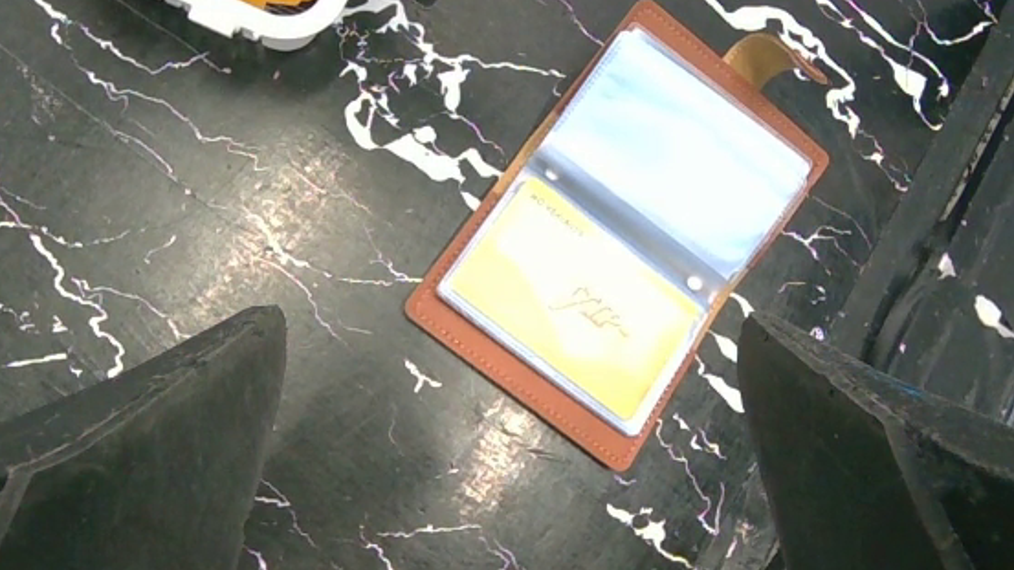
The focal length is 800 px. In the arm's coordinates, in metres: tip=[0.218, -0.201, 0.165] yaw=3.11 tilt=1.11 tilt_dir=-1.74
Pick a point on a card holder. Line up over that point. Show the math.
Card holder: pixel (639, 206)
Spot straight below the gripper: (399, 365)
Error right in the picture ≈ 0.089 m
Error up in the picture ≈ 0.063 m
Picture right, in the arm's axes = (cos(yaw), sin(yaw)) = (cos(3.11), sin(3.11)) = (-1.000, 0.032)
Picture up, in the arm's axes = (-sin(yaw), cos(yaw)) = (-0.032, -1.000)
Move = error right × picture right + error up × picture up = 0.089 × (-1.000, 0.032) + 0.063 × (-0.032, -1.000) = (-0.091, -0.060) m
Target = tip + move = (0.218, -0.201) + (-0.091, -0.060) = (0.127, -0.261) m
Distance to move = √((-0.091)² + (-0.060)²) = 0.109 m
Lined up before the move (within 0.02 m)? 0.109 ≥ 0.02, so no
